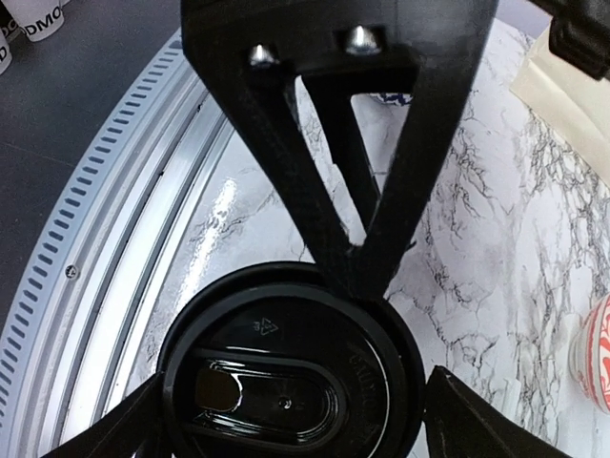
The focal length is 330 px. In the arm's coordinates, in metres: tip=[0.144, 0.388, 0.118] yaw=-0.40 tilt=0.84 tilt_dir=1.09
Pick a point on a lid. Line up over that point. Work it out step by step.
Lid: pixel (280, 367)
Spot straight below the gripper: (300, 393)
Gap right in the image ≈ -0.006 m
Gap up in the image ≈ 0.009 m
Image right, in the arm's axes = (cos(yaw), sin(yaw)) = (cos(-0.40), sin(-0.40)) = (0.921, -0.389)
Image up, in the arm's axes = (-sin(yaw), cos(yaw)) = (0.389, 0.921)
Move = gap right * image right + gap up * image up = -0.006 * (0.921, -0.389) + 0.009 * (0.389, 0.921) = (-0.002, 0.011) m
New position = tip + move = (0.144, 0.388) + (-0.002, 0.011) = (0.142, 0.399) m
Length of the move = sqrt((-0.002)^2 + 0.011^2) = 0.011 m
Lined up before the move (within 0.02 m)? 0.011 < 0.02, so yes
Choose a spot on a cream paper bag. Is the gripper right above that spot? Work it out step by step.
Cream paper bag: pixel (568, 99)
Spot straight below the gripper: (300, 393)
Gap right in the image ≈ 0.325 m
Gap up in the image ≈ 0.250 m
Image right, in the arm's axes = (cos(yaw), sin(yaw)) = (cos(-0.40), sin(-0.40)) = (0.921, -0.389)
Image up, in the arm's axes = (-sin(yaw), cos(yaw)) = (0.389, 0.921)
Move = gap right * image right + gap up * image up = 0.325 * (0.921, -0.389) + 0.250 * (0.389, 0.921) = (0.397, 0.104) m
New position = tip + move = (0.144, 0.388) + (0.397, 0.104) = (0.541, 0.492) m
Length of the move = sqrt(0.397^2 + 0.104^2) = 0.410 m
Lined up (within 0.02 m)? 0.410 >= 0.02, so no
